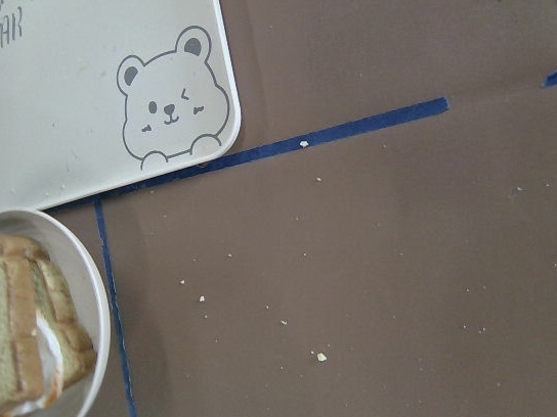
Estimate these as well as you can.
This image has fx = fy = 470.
Prompt: How far does the camera sit from the spot at pixel x=77, y=74?
A) 45.0 cm
B) 22.5 cm
Response: A

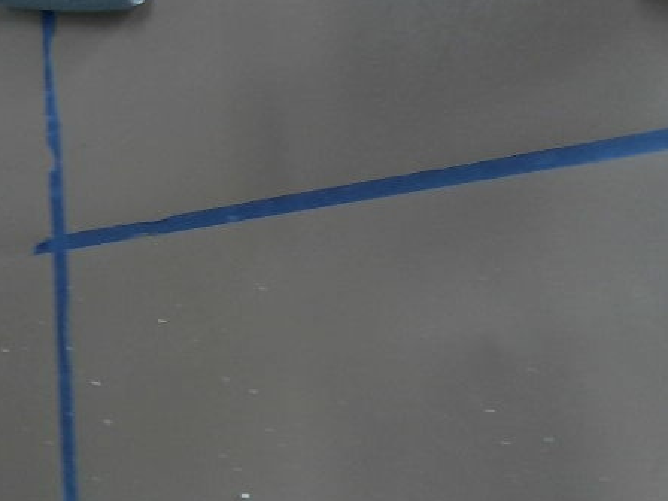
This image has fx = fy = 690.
Prompt: How far does the camera sit from the spot at pixel x=553, y=464?
A) 71.4 cm
B) 33.8 cm
Response: B

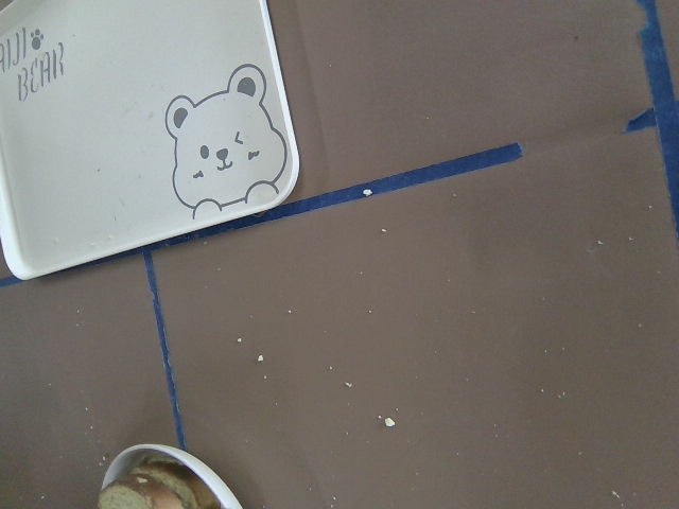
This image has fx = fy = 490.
Prompt: How far does the camera sit from the spot at pixel x=346, y=18?
A) 20.6 cm
B) 8.1 cm
C) 12.9 cm
D) 32.9 cm
Response: D

